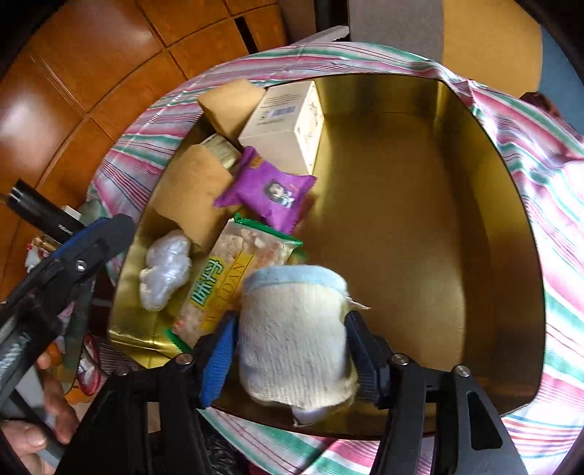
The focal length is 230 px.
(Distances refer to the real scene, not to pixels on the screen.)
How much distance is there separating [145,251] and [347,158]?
19.1 centimetres

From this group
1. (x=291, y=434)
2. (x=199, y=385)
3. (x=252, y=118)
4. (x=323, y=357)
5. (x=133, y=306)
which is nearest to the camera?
(x=199, y=385)

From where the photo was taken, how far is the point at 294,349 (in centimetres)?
8.9

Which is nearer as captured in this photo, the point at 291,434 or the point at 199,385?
the point at 199,385

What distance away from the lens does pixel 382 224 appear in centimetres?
15.2

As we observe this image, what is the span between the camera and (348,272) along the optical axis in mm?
146

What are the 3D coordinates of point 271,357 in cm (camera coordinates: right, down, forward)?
(-0.8, 4.4, 9.0)

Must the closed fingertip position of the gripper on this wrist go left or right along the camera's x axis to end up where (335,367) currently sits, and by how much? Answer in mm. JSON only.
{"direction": "right", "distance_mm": 18}

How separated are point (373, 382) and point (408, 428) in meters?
0.026

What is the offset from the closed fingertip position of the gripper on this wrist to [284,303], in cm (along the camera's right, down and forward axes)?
(-0.4, -1.6, -3.1)

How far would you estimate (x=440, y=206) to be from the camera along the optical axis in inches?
5.61

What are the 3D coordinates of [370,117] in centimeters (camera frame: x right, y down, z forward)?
(8.7, -15.1, 20.0)

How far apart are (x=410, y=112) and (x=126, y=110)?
0.857 metres

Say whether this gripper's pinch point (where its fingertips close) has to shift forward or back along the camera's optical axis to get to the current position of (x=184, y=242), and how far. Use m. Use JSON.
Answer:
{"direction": "forward", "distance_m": 0.025}

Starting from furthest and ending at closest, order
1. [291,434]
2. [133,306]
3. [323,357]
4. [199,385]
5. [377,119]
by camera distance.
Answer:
[377,119] → [133,306] → [291,434] → [323,357] → [199,385]

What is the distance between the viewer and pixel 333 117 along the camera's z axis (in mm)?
214

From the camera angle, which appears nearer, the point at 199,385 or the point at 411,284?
the point at 199,385

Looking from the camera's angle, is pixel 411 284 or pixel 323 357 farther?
pixel 411 284

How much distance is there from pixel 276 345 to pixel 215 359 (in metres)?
0.027

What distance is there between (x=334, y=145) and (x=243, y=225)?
123mm

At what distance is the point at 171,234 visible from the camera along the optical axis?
15.5cm

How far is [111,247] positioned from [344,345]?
0.120 m

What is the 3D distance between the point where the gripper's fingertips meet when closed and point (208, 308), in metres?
0.052

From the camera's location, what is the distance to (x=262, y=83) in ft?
1.017

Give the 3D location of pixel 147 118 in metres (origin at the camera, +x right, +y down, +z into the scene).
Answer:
(-0.419, -0.402, 0.466)

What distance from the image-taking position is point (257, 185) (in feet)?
0.479

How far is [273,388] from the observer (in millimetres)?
84
